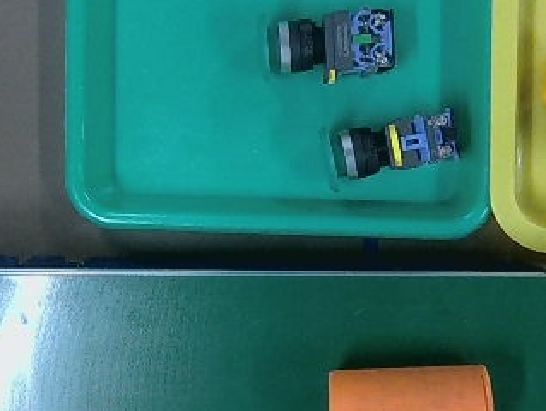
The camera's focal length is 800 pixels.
How far is the spot at pixel (x=356, y=384) located from the spot at pixel (x=288, y=338) in cm? Roughly is fine.
Answer:
5cm
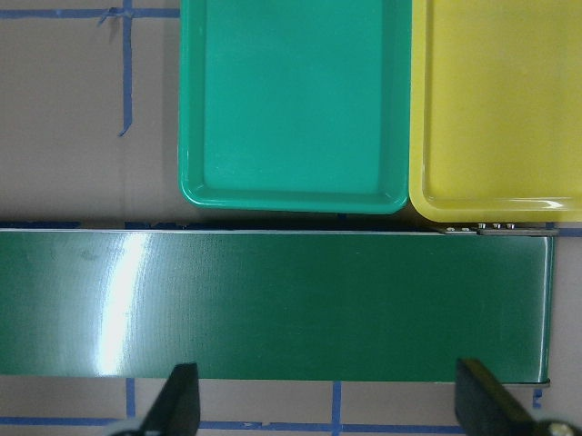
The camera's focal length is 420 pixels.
How far is the spot at pixel (x=149, y=371) located from the spot at pixel (x=273, y=15) in cm? Roughly is fine.
Answer:
40cm
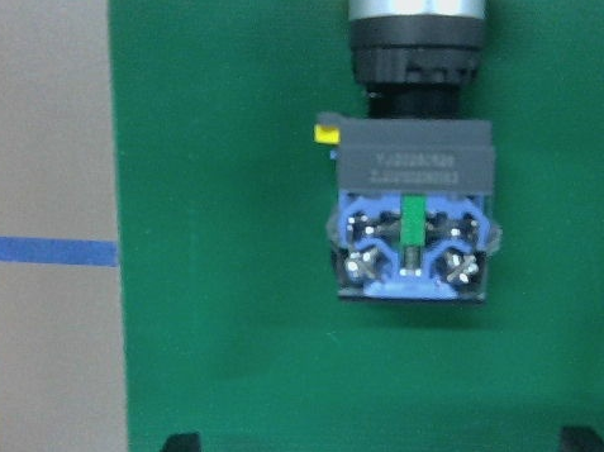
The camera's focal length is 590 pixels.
How far is the spot at pixel (x=6, y=315) located from the spot at pixel (x=536, y=62) in cm? Roughly is fine.
Answer:
22cm
